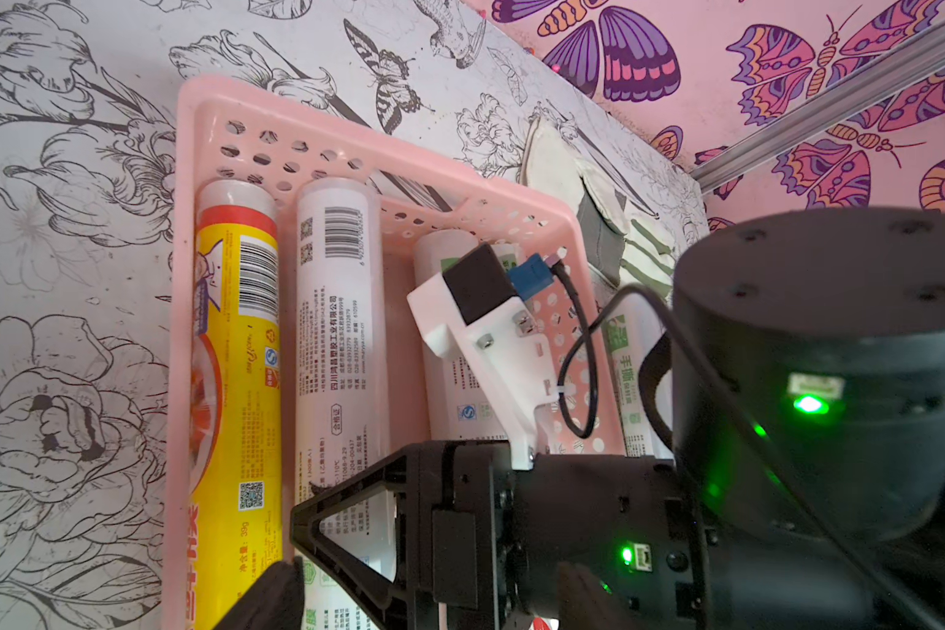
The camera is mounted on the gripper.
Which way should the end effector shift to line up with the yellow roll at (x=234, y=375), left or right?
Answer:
left
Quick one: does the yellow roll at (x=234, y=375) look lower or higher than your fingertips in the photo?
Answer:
higher
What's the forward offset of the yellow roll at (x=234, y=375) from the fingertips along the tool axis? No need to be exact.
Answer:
10 cm
